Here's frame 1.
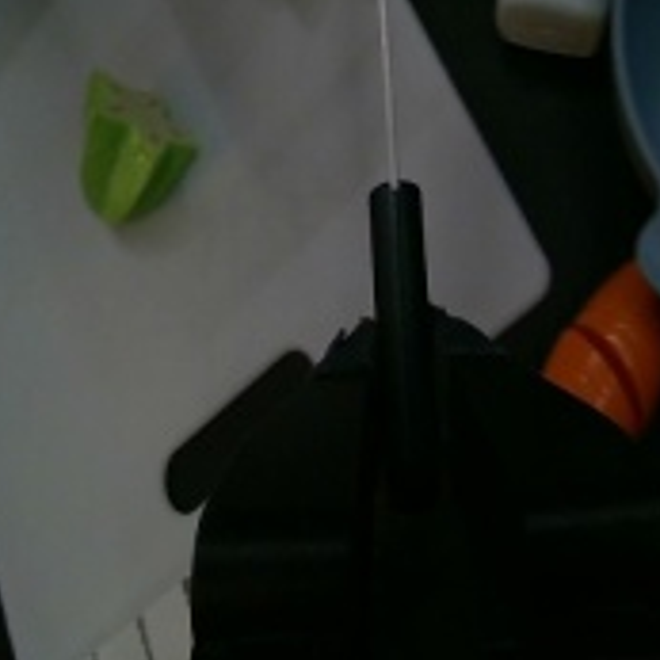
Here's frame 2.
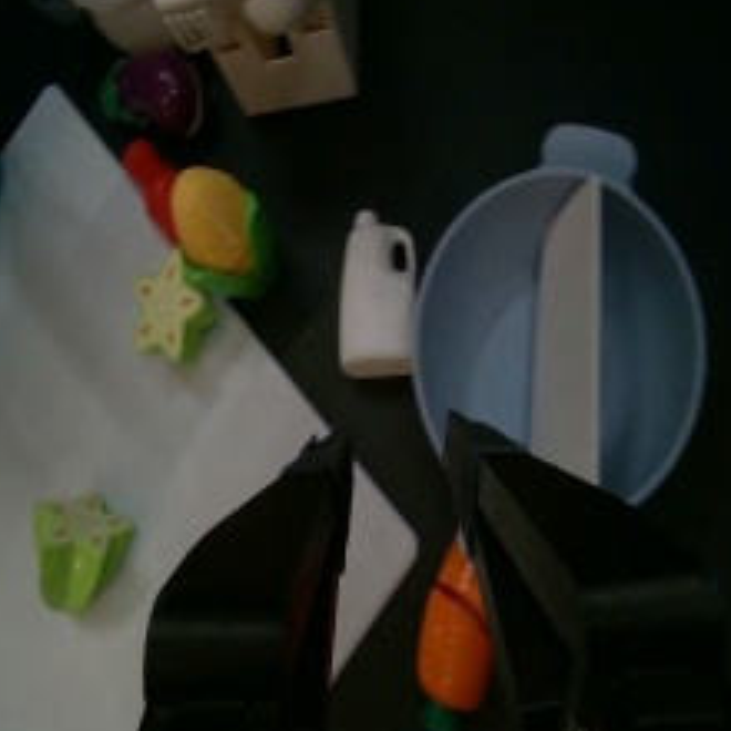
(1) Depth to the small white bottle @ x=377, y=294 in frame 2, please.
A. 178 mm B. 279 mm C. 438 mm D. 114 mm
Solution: B. 279 mm
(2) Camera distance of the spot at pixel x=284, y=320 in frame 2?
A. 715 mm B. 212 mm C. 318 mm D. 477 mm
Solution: C. 318 mm
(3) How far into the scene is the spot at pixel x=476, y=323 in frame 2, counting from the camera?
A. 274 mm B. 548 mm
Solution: A. 274 mm
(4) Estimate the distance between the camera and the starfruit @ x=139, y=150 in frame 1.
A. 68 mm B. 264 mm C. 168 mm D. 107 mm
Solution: B. 264 mm
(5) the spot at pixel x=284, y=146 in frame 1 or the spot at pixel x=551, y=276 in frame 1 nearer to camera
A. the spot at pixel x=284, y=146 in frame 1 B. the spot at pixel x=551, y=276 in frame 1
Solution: B. the spot at pixel x=551, y=276 in frame 1
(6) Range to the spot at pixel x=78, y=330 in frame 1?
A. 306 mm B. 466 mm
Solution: A. 306 mm
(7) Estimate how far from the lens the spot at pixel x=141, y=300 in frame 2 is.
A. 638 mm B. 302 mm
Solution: B. 302 mm
